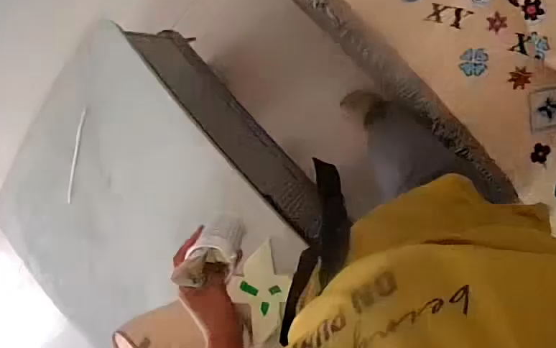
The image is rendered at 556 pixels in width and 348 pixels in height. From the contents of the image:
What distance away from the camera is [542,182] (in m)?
0.745

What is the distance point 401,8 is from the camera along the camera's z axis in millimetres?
795

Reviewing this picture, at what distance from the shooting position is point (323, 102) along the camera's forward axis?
1255 millimetres

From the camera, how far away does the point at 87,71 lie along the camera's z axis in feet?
3.081

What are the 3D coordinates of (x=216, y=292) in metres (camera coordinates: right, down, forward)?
(-0.082, 0.146, 0.540)

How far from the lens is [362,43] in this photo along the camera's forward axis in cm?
83.7

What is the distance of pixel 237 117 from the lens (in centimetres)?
111.3

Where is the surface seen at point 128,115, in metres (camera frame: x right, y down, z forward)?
(-0.330, -0.118, 0.919)

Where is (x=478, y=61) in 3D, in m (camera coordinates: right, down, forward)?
(0.374, -0.213, 0.755)

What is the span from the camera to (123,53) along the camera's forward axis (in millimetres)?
898

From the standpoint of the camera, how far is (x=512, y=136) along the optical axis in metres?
0.755

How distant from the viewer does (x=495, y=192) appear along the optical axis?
0.802m
